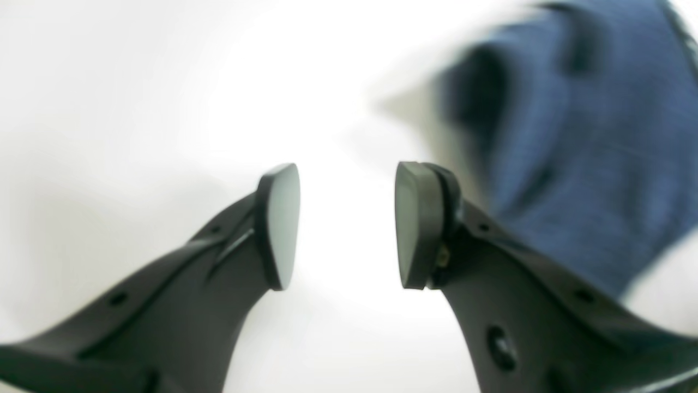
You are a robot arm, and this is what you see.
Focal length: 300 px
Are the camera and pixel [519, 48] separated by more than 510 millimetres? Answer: nope
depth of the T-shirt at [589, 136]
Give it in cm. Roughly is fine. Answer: I'd estimate 21 centimetres.
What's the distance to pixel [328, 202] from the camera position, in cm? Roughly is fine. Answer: Roughly 19 centimetres from the viewpoint.
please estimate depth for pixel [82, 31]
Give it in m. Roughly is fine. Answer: It's 0.21 metres away.
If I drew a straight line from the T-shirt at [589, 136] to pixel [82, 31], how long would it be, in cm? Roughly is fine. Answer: That's roughly 37 centimetres.
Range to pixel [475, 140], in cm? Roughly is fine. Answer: Pixel [475, 140] sits about 20 centimetres away.
